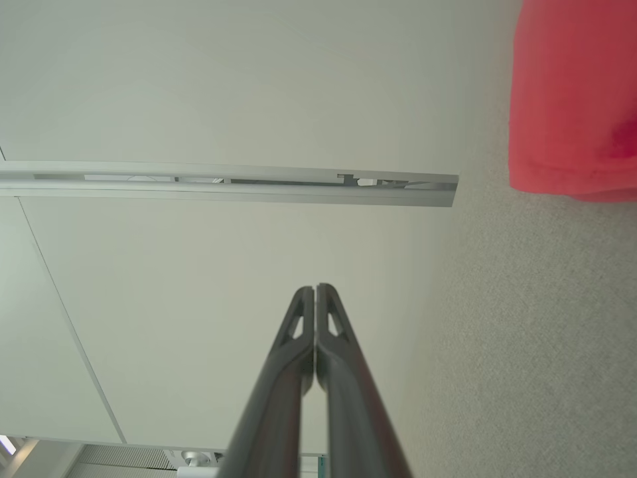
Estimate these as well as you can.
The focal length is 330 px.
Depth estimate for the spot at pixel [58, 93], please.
672 mm
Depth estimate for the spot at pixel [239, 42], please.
624 mm
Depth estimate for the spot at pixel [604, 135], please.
144 mm
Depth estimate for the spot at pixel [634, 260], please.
162 mm
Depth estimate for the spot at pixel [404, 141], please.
689 mm
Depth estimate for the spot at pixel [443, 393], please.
383 mm
